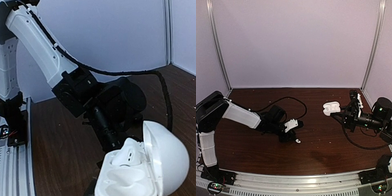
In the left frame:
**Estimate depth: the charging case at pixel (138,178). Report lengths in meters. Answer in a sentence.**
The charging case at pixel (138,178) has a depth from the camera of 0.076 meters.

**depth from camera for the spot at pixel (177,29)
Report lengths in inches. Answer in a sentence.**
The spot at pixel (177,29) has a depth from the camera of 32.5 inches.

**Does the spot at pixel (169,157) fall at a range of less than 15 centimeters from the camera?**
yes

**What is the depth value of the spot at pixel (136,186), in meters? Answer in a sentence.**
The depth of the spot at pixel (136,186) is 0.072 meters.

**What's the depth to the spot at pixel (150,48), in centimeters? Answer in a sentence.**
The spot at pixel (150,48) has a depth from the camera of 91.2 centimeters.

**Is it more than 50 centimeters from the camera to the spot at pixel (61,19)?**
yes

